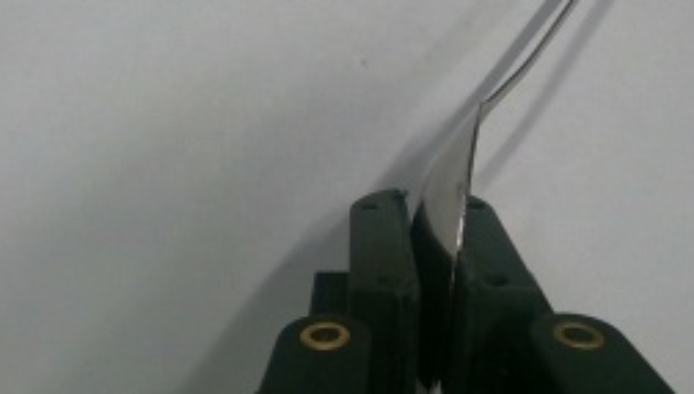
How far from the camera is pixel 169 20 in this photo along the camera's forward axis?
12.9 cm

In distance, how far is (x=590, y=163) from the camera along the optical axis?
12.1 cm

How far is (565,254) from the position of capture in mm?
113

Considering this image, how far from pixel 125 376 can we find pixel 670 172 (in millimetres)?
112

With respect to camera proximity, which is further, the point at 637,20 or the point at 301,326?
the point at 637,20

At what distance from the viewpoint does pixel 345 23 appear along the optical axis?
13.2 centimetres

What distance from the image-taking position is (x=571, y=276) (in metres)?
0.11

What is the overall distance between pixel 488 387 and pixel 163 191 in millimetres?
70

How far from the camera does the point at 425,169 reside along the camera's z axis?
117 millimetres

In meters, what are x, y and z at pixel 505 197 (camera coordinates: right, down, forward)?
(0.031, 0.000, 0.117)

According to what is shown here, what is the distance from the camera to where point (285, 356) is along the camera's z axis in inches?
2.64

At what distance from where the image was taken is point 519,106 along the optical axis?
0.13 metres

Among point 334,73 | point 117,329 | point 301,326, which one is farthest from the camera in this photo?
point 334,73

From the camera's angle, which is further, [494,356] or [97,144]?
[97,144]

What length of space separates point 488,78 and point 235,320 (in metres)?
0.07

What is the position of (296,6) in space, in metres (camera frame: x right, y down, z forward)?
(-0.011, -0.042, 0.133)

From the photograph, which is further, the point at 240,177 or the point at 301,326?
the point at 240,177

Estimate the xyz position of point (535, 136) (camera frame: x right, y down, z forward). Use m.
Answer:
(0.039, -0.013, 0.123)

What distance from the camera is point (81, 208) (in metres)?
0.11

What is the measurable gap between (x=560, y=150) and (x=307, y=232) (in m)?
0.06

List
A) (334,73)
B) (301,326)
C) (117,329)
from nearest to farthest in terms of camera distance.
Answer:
(301,326) → (117,329) → (334,73)

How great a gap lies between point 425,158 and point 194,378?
60 mm

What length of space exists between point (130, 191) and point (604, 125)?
97 millimetres
